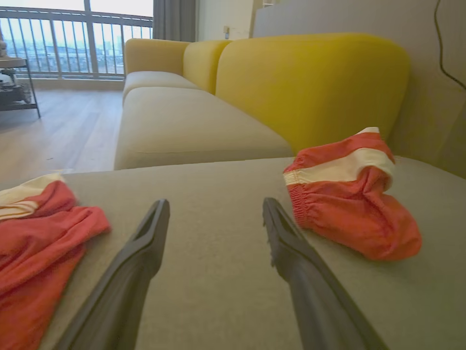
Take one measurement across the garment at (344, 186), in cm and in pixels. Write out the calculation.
Real size ≈ 14.9 cm
Opposite edges: (330, 144), (368, 257)
Apparent size = √((368 - 330)² + (257 - 144)²) = 119 px
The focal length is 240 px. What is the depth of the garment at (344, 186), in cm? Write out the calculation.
Distance from the camera = focal length · real size / apparent size = 240 · 14.9 / 119 = 30.1 cm
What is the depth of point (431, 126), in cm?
70.2
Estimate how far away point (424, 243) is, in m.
0.32
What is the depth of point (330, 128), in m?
0.74
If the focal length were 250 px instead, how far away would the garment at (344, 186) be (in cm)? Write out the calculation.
Distance from the camera = focal length · real size / apparent size = 250 · 14.9 / 119 = 31.3 cm
